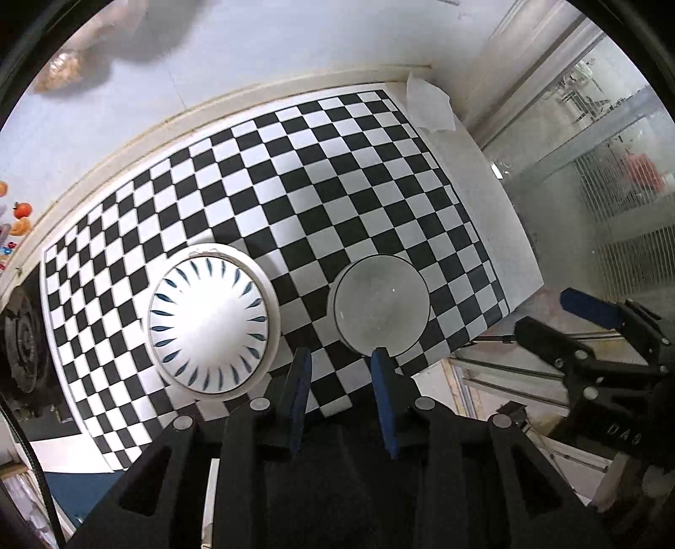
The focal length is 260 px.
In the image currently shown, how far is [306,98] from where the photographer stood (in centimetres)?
37.7

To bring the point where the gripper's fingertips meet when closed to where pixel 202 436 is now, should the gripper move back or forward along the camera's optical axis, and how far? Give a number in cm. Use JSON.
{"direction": "back", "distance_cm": 7.0}

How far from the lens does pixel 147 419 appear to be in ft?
0.89

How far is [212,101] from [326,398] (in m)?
0.51

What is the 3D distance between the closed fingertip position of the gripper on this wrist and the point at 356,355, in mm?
213

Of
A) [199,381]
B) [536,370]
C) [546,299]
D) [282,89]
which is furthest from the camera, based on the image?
[536,370]

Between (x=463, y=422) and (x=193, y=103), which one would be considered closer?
(x=463, y=422)

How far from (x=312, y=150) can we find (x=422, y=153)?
195mm

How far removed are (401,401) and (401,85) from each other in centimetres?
59.9

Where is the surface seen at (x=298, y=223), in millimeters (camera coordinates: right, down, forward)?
(-62, -92, 347)

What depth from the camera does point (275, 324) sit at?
0.28 metres

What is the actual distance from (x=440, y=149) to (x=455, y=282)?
0.25 metres

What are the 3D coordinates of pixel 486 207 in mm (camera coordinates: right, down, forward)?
(267, -151, 400)

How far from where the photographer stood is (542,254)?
18.71 inches

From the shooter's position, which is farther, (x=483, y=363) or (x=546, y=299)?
(x=483, y=363)

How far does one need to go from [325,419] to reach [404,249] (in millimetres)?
268

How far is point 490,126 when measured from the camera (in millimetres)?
428

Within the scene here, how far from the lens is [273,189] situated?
0.35m

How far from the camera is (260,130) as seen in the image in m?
0.36

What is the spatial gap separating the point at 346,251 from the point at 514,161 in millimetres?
472

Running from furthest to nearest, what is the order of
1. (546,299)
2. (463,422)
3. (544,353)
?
(546,299), (544,353), (463,422)

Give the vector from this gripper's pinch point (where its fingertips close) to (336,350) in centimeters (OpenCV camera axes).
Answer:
(-0.7, 4.6, 20.2)

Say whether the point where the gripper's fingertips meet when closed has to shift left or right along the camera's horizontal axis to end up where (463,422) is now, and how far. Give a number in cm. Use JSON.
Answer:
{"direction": "right", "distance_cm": 3.8}

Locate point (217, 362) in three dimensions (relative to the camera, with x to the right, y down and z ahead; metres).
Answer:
(-0.157, 0.093, 0.286)

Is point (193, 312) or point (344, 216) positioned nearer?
point (193, 312)

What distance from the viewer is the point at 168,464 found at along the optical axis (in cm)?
4.5

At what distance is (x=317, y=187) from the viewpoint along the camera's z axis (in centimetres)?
35.8
